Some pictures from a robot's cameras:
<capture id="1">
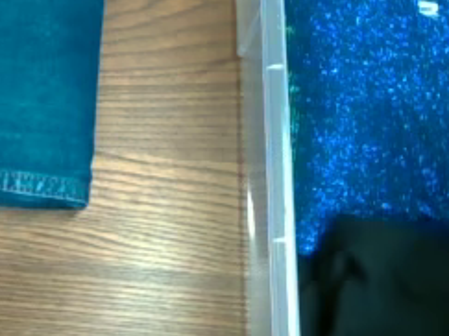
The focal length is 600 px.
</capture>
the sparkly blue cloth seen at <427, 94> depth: 39.0cm
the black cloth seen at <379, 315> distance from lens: 33.9cm
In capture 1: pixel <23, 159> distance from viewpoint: 32.7cm
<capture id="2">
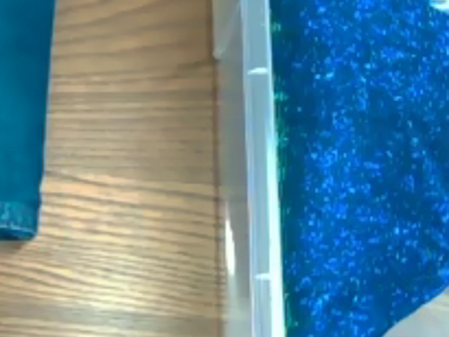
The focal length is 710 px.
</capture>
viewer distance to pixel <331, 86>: 38.3cm
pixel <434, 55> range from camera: 39.7cm
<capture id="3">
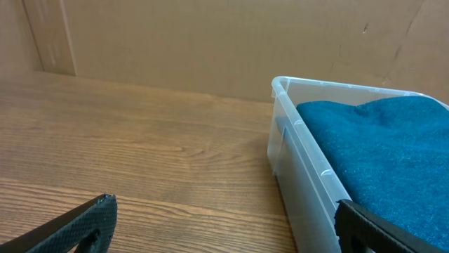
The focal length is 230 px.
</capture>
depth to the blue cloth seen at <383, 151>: 23.3cm
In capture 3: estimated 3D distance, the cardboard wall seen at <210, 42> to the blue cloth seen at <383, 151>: 44.6cm
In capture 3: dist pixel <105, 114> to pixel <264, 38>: 39.7cm
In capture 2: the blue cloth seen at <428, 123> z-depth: 38.9cm
